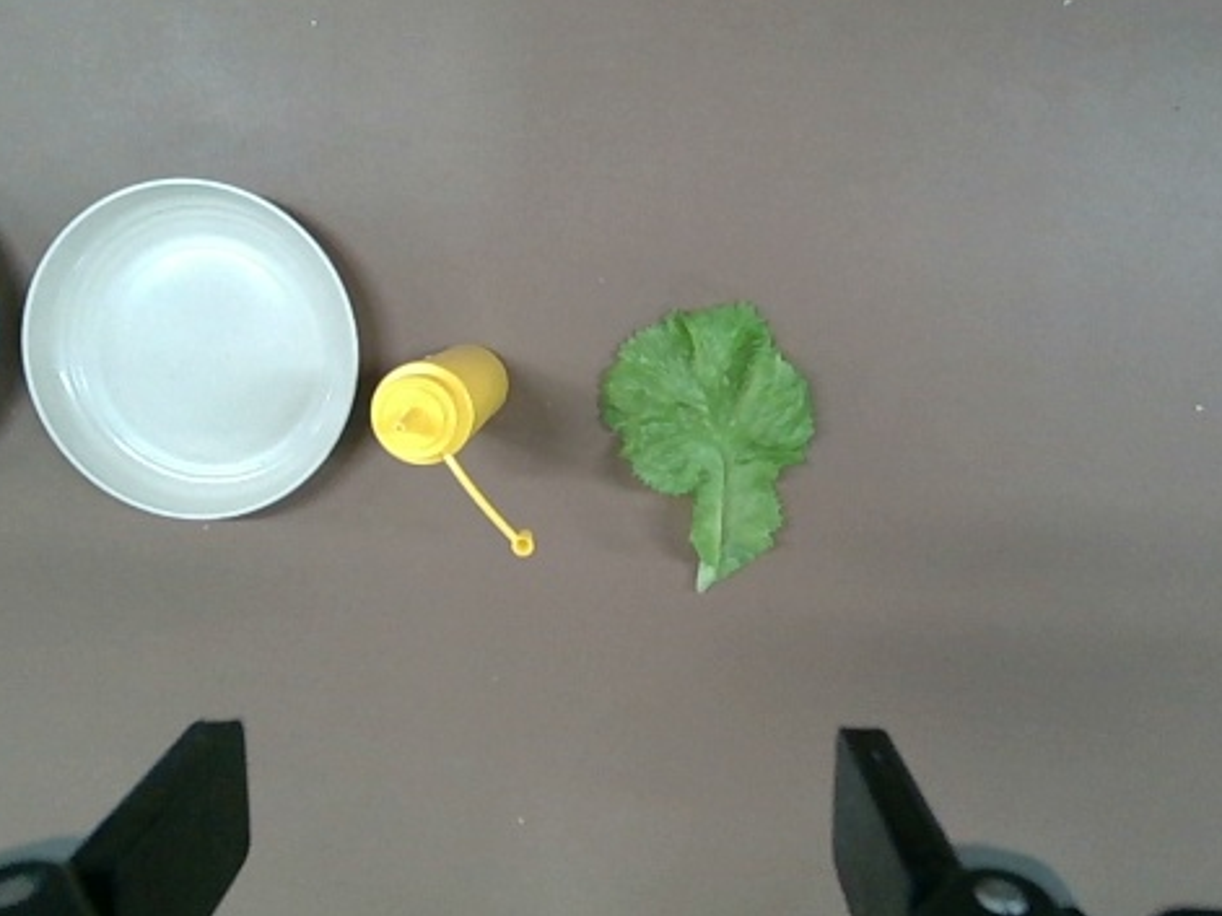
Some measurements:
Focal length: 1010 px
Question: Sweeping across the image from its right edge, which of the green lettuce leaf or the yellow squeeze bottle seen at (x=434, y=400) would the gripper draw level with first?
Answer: The green lettuce leaf.

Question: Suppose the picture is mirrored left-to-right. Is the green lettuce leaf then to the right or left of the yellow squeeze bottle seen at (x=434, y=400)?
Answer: Left.

